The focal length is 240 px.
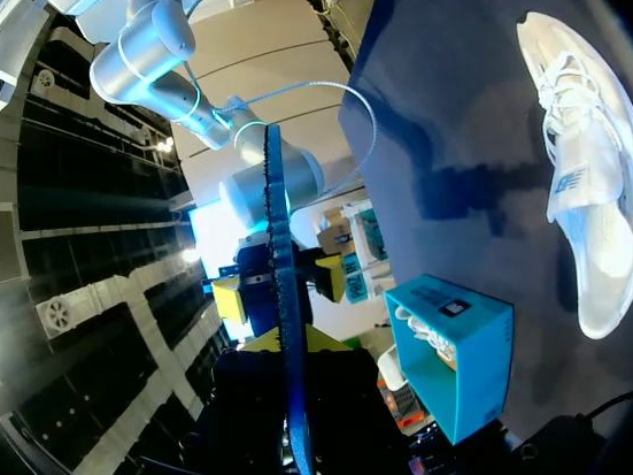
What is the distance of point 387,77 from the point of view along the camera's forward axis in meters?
0.457

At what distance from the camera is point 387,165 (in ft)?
2.221

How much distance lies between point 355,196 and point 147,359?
485.7cm

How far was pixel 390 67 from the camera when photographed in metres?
0.425

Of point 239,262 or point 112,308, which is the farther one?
point 112,308

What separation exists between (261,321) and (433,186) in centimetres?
44.6

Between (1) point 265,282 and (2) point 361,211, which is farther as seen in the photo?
(2) point 361,211

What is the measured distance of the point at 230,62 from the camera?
70.93 inches

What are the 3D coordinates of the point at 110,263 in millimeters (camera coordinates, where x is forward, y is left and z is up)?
(3415, 3925, -542)

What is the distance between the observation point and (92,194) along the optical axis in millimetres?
3200

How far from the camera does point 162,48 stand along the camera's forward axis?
0.716ft

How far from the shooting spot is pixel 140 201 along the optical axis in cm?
459.6

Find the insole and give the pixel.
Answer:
(283, 331)

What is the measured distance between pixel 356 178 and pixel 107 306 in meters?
4.622

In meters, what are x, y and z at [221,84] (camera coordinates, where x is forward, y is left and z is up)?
(1.828, 0.871, 1.442)

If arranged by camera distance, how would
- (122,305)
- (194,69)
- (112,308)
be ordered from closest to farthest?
(194,69), (112,308), (122,305)

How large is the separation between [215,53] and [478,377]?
9.315 feet

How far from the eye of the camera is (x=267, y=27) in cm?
178.3
